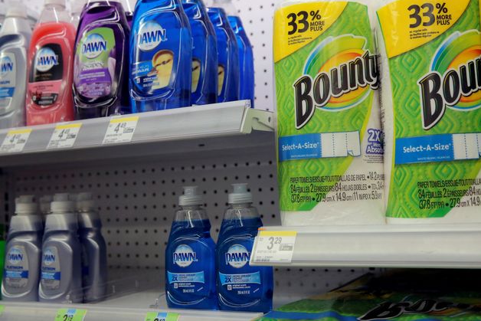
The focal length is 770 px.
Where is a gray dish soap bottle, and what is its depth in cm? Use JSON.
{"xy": [61, 254], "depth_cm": 123.0}
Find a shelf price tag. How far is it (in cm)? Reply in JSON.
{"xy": [273, 247], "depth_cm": 95.5}
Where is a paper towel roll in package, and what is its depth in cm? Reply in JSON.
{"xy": [434, 106], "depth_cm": 94.4}
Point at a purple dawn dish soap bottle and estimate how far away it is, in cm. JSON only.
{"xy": [102, 54], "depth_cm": 120.4}
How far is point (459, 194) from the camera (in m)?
0.93
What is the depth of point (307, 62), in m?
1.01
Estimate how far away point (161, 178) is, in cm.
150.1
